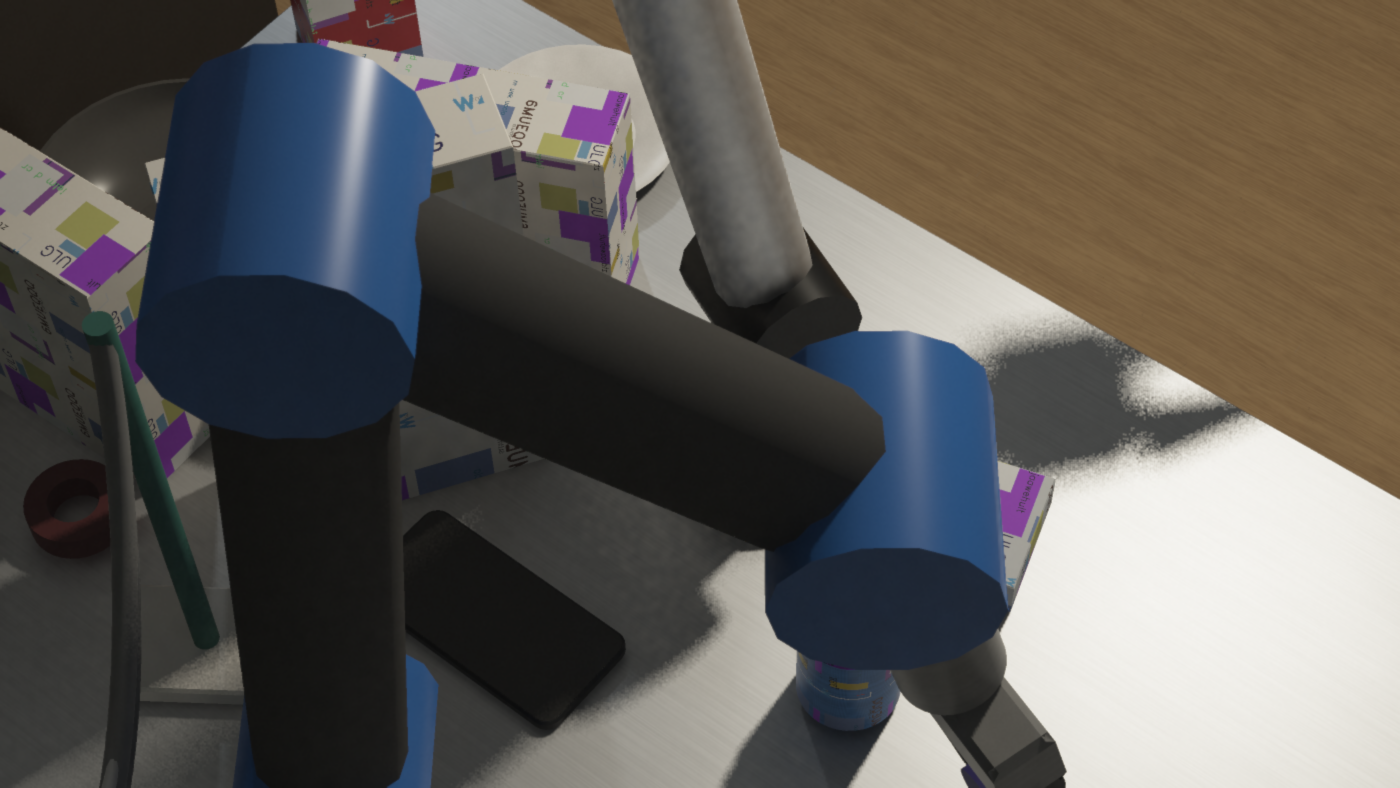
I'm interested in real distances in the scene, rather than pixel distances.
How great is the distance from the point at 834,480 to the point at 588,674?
19.40 inches

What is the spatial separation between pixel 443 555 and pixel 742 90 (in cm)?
41.4

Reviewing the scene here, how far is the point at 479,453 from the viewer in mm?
1558

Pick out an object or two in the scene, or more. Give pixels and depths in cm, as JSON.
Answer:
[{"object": "phone", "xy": [502, 622], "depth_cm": 150.9}]

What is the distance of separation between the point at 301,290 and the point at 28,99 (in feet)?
3.586

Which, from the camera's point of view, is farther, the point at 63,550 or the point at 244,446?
the point at 63,550

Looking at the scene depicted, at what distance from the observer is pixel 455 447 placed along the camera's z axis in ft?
5.069

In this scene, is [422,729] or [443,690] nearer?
[422,729]

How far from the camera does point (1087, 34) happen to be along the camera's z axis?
2626 millimetres

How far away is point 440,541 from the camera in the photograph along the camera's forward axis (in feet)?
5.063

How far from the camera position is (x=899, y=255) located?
5.497ft

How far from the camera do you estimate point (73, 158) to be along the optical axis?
1694 mm

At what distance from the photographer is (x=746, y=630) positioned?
1513 mm

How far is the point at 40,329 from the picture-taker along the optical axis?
1.501 meters

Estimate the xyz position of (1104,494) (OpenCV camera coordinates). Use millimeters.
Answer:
(247, 61, 1564)

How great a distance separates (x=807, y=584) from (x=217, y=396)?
25.5cm

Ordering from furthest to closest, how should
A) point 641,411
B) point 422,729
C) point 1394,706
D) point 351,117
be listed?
1. point 1394,706
2. point 422,729
3. point 641,411
4. point 351,117

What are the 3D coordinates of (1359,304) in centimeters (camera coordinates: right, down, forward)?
(62.2, -8.4, 241.7)
